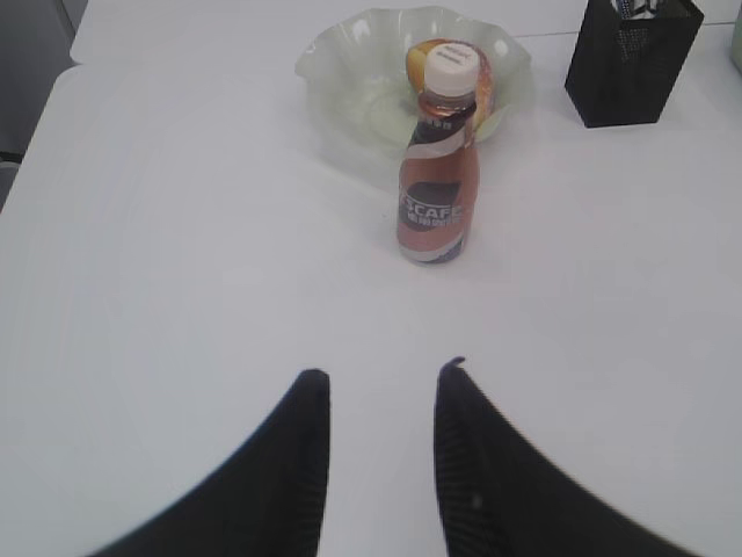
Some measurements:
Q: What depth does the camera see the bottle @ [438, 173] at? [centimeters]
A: Roughly 38.3cm.
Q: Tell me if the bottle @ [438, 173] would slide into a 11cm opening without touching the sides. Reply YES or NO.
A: YES
